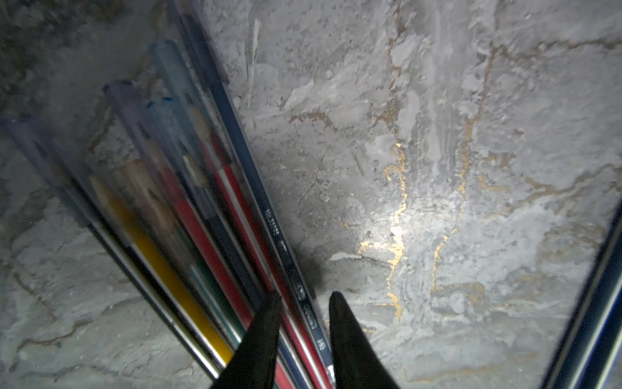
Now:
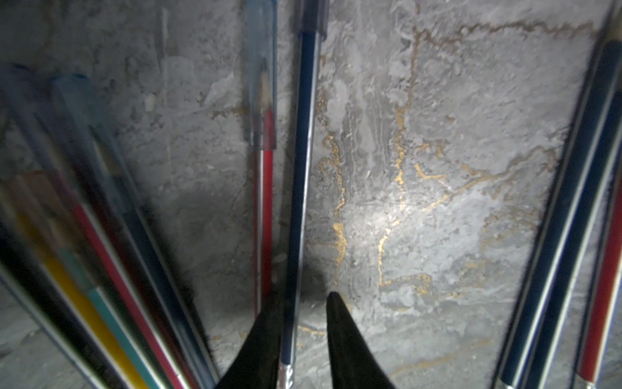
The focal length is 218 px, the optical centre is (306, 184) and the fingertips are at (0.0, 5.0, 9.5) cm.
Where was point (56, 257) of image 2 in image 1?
[153, 237]
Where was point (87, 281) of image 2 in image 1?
[183, 259]
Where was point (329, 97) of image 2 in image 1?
[401, 106]
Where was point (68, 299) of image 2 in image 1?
[156, 274]
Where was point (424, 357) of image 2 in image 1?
[468, 365]
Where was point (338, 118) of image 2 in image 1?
[408, 126]
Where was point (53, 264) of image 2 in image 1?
[143, 244]
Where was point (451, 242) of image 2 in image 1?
[507, 253]
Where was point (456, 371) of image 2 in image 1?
[500, 382]
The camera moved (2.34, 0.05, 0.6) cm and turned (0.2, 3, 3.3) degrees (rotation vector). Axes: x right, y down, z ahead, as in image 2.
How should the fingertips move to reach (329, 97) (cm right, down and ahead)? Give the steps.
In image 1: (401, 106)
Lens distortion: small
Without the rotation = (401, 106) rotated by (-0.2, -3, -3.3) degrees = (383, 104)
Disparity in x = 383 - 329 = 54 px
Pixels from centre = 383 - 306 = 77 px
Depth = (focal length * move right - pixels from centre * move ahead) / disparity = (218 * 2.34 - 77 * 0.6) / 54 = (510.12 - 46.2) / 54 = 463.92 / 54 = 8.6 cm
Right of the camera: about 0.9 cm
Down from the camera: about -3.2 cm
Offset = (right, down, depth) - fingertips = (0.9, -3.2, 8.6) - (0.0, 5.0, 9.5) = (0.9, -8.2, -0.9) cm
Between the fingers? no
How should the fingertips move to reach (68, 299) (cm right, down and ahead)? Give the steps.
In image 1: (156, 274)
Lens distortion: small
Without the rotation = (156, 274) rotated by (-0.2, -3, -3.3) degrees = (144, 288)
Disparity in x = 144 - 68 = 76 px
Pixels from centre = 144 - 306 = -162 px
Depth = (focal length * move right - pixels from centre * move ahead) / disparity = (218 * 2.34 - (-162) * 0.6) / 76 = (510.12 - (-97.2)) / 76 = 607.32 / 76 = 8.0 cm
Right of the camera: about -8.8 cm
Down from the camera: about 4.0 cm
Offset = (right, down, depth) - fingertips = (-8.8, 4.0, 8.0) - (0.0, 5.0, 9.5) = (-8.8, -1.0, -1.5) cm
Between the fingers? no
